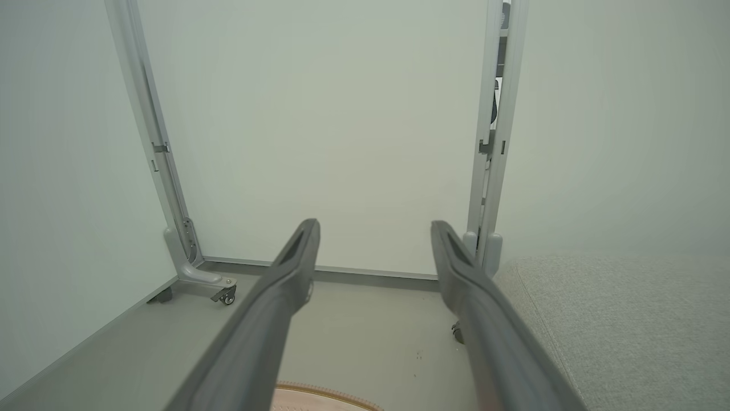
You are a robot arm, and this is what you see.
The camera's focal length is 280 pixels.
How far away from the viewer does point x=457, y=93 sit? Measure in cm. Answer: 69.8 centimeters, roughly.
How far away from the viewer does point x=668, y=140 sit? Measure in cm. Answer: 62.8 centimeters, roughly.
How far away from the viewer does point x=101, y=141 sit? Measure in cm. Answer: 67.6 centimeters, roughly.
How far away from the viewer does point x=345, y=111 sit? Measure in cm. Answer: 76.3 centimeters, roughly.
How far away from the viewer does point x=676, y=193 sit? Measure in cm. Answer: 66.0 centimeters, roughly.
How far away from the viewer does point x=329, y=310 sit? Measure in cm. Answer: 85.9 centimeters, roughly.
